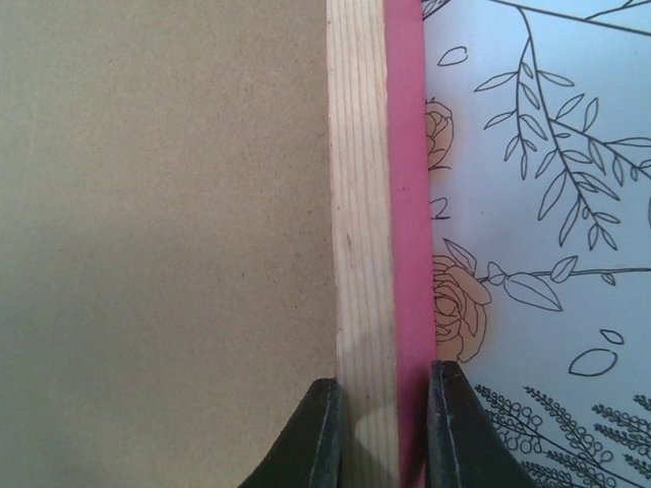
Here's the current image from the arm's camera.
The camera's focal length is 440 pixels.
the point at column 373, row 246 depth value - 86 mm.
depth of the point at column 570, row 301 - 81 mm.
the point at column 520, row 420 z distance from camera - 86 mm.
real distance the point at column 254, row 119 to the point at column 565, row 214 - 82 mm.
camera-to-point at column 344, row 87 distance - 93 mm.
farther target (the point at column 254, row 119, the point at column 121, row 456) - The point at column 121, row 456.
the point at column 565, row 214 camera distance - 82 mm.
direct distance the point at column 121, row 456–the point at column 344, row 87 - 141 mm.
